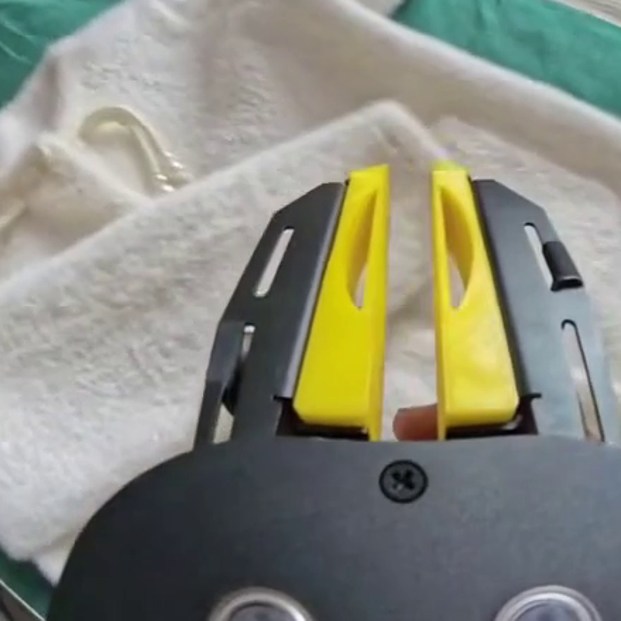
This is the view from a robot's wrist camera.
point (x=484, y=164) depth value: 228 mm
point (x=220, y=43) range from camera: 282 mm
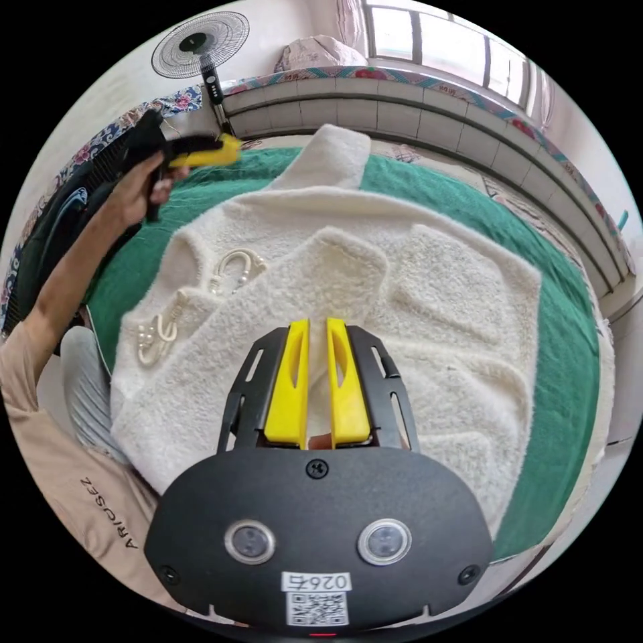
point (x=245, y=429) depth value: 60 mm
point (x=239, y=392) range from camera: 74 mm
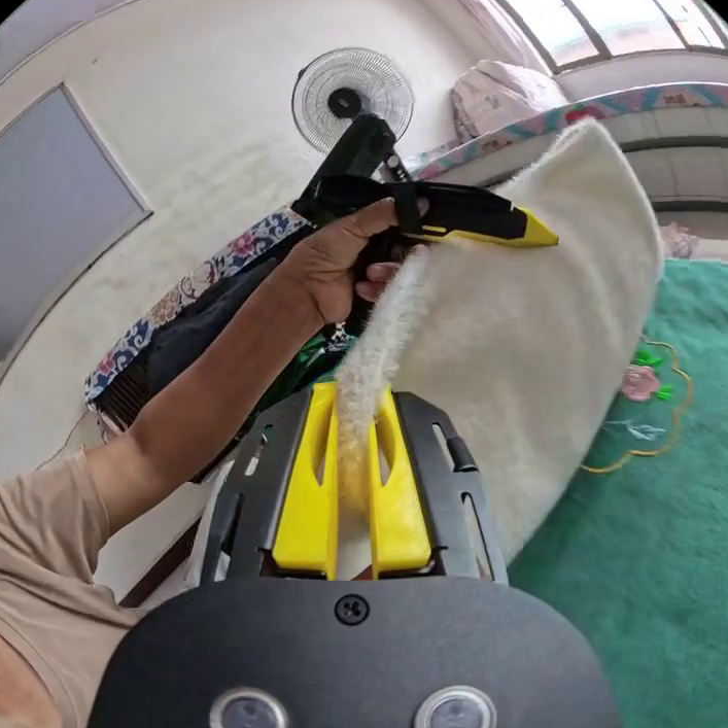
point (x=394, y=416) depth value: 98 mm
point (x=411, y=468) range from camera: 79 mm
